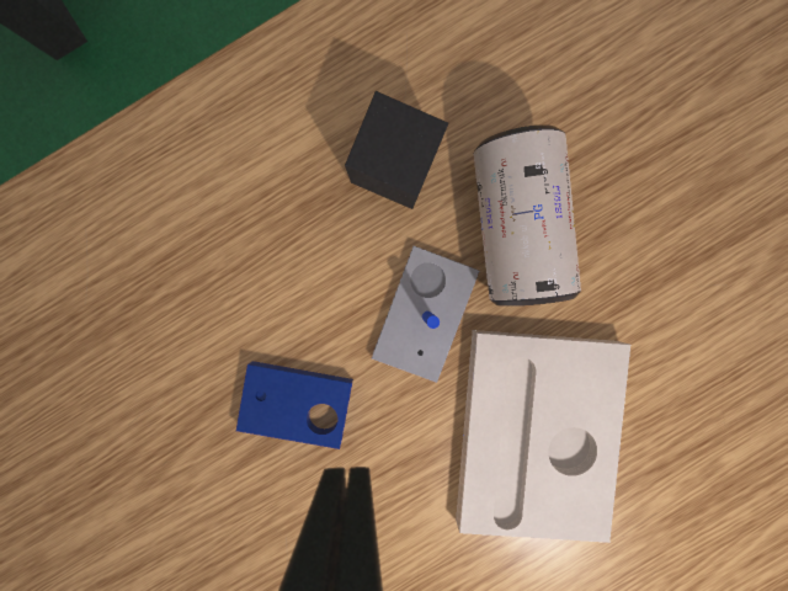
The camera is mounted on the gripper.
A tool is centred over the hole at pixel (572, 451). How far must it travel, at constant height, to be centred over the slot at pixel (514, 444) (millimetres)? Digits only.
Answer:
49
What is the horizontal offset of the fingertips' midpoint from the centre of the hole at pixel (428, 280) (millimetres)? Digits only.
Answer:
61
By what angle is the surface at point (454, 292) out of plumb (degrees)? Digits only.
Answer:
90
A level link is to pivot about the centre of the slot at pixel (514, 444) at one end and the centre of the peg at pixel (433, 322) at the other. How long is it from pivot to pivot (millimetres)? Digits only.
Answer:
125
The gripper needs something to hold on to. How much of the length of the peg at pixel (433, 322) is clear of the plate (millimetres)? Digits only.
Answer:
41
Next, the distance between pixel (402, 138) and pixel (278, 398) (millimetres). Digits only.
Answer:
222
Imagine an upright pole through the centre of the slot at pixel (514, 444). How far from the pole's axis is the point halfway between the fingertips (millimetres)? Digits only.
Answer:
145
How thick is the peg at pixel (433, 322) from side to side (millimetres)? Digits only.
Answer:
9
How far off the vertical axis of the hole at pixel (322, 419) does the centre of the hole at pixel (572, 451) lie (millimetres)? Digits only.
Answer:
207
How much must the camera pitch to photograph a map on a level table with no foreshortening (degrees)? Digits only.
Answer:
3
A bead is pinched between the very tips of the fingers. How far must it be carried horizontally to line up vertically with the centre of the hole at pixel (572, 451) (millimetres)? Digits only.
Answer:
189
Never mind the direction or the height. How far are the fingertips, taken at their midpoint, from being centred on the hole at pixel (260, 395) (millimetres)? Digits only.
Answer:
106
